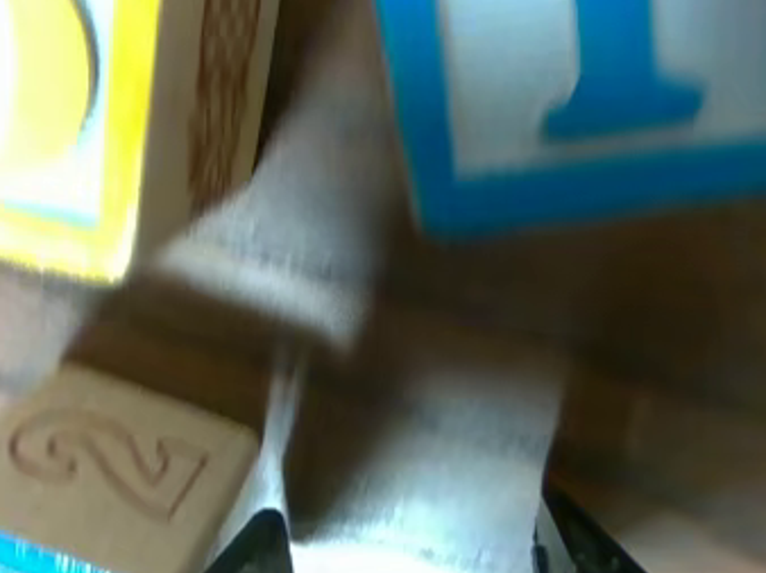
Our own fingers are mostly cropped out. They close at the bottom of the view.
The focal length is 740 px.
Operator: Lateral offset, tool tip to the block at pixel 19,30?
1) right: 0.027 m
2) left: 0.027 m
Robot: 2) left: 0.027 m
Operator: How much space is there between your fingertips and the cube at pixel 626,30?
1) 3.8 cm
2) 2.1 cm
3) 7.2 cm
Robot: 3) 7.2 cm
